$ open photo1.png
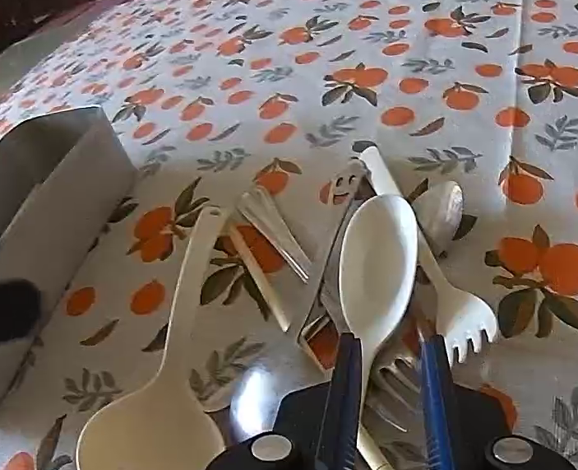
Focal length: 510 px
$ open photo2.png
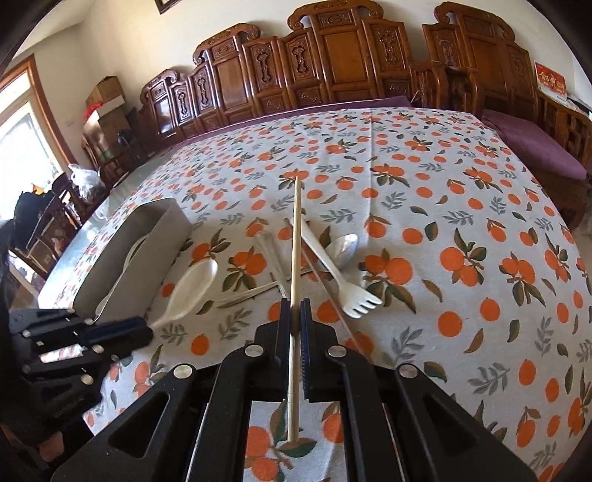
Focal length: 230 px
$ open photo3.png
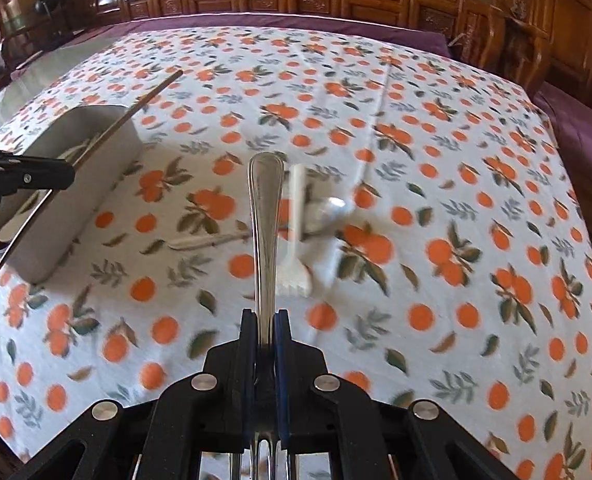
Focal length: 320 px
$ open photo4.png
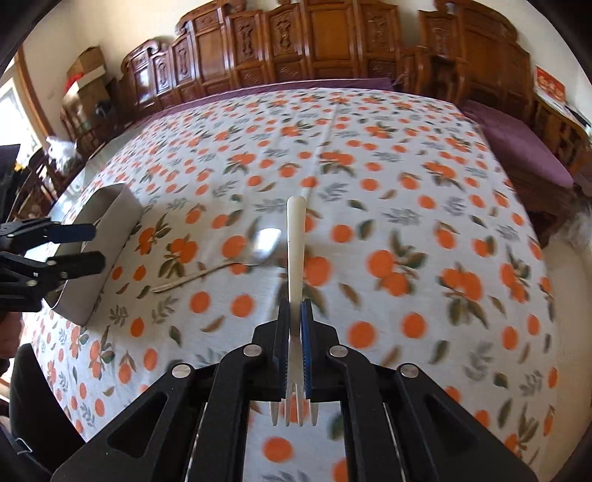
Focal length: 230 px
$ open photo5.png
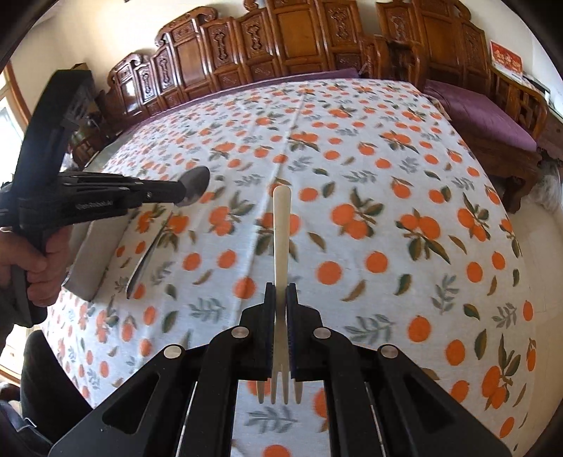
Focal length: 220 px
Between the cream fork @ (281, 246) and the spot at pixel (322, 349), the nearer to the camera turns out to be the spot at pixel (322, 349).
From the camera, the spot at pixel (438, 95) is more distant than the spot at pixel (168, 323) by 334 mm.
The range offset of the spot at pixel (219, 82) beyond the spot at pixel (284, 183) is 820 mm.
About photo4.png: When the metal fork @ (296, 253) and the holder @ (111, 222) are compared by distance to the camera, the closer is the metal fork.
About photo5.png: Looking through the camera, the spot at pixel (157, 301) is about 194 mm away.
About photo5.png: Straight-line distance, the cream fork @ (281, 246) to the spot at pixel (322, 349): 72 mm.
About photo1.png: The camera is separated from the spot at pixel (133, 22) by 683 mm.
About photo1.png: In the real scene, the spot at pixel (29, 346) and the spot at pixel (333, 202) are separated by 189 mm, point to point.
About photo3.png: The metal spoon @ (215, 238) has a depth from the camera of 253 mm.
